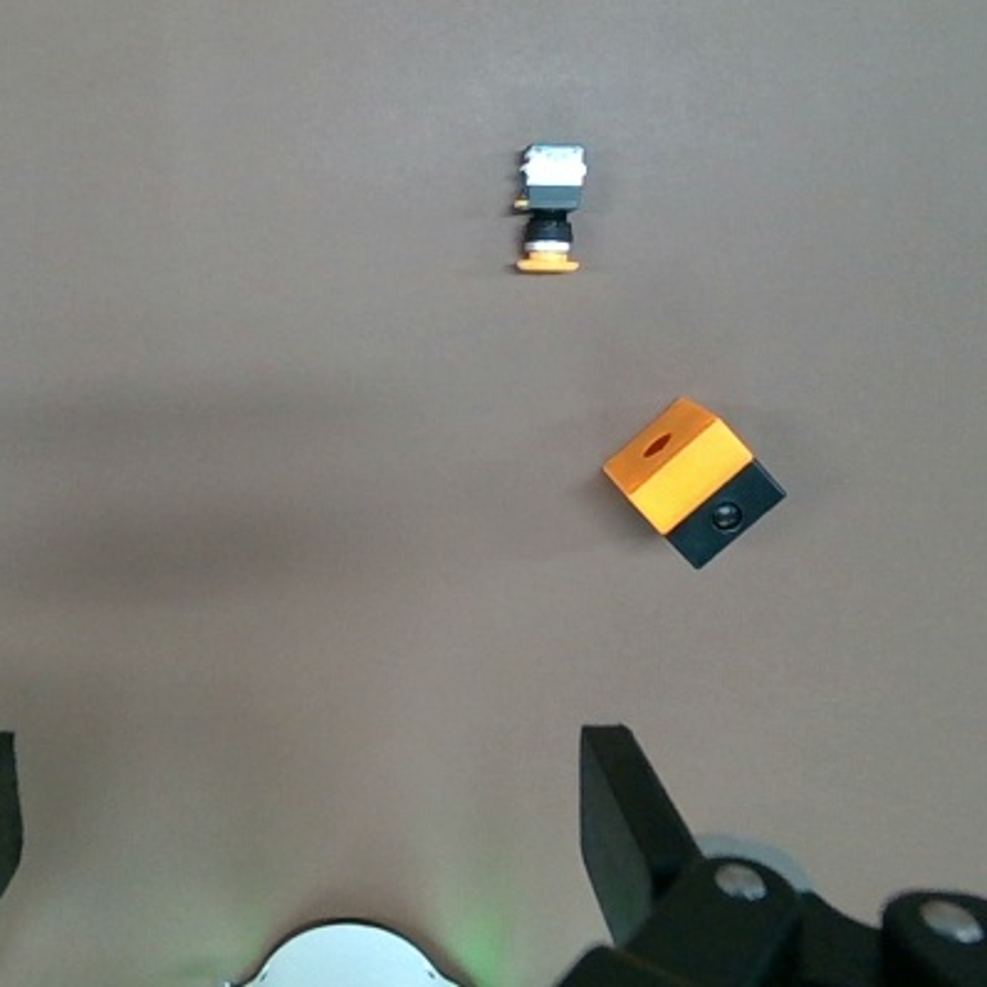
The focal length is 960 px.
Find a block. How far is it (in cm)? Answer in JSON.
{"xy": [688, 473], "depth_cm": 56.7}
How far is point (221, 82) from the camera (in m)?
0.607
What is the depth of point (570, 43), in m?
0.597
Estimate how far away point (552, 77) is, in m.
0.601
